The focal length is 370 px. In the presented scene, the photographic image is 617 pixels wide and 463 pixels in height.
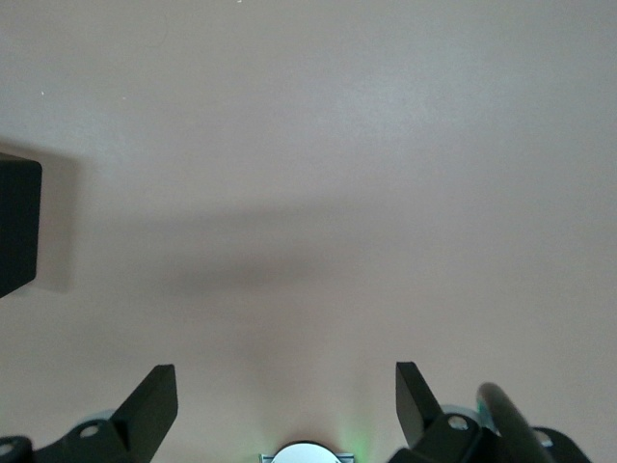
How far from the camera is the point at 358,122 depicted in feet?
1.935

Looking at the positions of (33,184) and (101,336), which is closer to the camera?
(33,184)

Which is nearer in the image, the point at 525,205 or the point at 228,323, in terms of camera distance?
the point at 525,205

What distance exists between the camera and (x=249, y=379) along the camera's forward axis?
70.9 cm

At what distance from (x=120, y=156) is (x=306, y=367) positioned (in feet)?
1.636

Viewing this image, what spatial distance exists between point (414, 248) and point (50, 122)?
0.649 meters

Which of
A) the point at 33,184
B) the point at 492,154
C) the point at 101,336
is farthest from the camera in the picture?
the point at 101,336

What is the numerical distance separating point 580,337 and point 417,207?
0.370 m

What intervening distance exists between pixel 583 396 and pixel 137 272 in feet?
2.755

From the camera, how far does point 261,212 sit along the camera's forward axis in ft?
2.077

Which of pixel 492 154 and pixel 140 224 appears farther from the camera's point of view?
pixel 140 224

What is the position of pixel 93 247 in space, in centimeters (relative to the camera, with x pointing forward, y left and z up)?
(67.1, 39.4, -2.6)

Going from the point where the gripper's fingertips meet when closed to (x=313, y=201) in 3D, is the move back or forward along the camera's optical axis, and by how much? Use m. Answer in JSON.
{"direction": "forward", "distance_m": 0.459}

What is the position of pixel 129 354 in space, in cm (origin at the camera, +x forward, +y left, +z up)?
(71.6, 35.0, -23.5)

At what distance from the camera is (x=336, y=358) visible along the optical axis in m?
0.686

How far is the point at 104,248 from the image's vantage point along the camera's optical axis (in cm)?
66.9

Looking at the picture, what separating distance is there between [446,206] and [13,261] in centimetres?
73.1

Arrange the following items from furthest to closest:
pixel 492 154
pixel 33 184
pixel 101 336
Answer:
pixel 101 336 → pixel 33 184 → pixel 492 154

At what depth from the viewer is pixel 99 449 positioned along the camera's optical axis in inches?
3.79

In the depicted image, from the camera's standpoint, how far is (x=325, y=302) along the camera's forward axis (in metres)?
0.662

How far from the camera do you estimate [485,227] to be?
613 mm

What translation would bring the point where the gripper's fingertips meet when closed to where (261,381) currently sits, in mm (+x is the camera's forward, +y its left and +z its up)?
(544, 83, -223)

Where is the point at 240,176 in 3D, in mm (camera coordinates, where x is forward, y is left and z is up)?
(622, 117, 95)

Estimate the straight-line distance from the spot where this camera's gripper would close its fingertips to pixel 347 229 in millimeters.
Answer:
476

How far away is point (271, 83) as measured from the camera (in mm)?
586

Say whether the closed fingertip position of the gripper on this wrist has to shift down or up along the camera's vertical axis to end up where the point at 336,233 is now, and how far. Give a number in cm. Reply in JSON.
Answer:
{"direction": "up", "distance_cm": 5.8}

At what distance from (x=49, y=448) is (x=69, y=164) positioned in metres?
0.658
